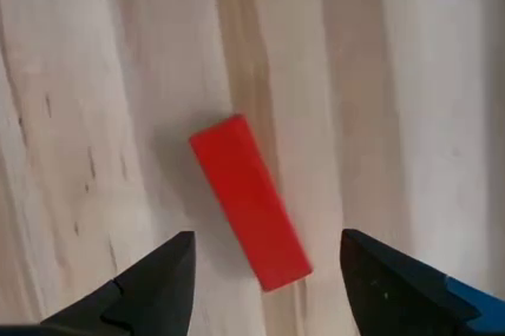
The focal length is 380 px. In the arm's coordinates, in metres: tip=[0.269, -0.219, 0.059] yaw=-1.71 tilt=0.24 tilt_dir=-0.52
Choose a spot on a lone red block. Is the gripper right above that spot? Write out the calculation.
Lone red block: at (250, 203)
Spot straight below the gripper: (249, 205)
Error right in the image ≈ 0.000 m
Error up in the image ≈ 0.001 m
Image right, in the arm's axes = (cos(yaw), sin(yaw)) = (cos(-1.71), sin(-1.71)) = (-0.139, -0.990)
Image up, in the arm's axes = (-sin(yaw), cos(yaw)) = (0.990, -0.139)
Move = error right × image right + error up × image up = 0.000 × (-0.139, -0.990) + 0.001 × (0.990, -0.139) = (0.001, 0.000) m
Goal = tip + move = (0.269, -0.219) + (0.001, 0.000) = (0.270, -0.219) m
Length of the move = √(0.001² + 0.000²) = 0.001 m
Lined up (within 0.02 m)? 0.001 < 0.02, so yes
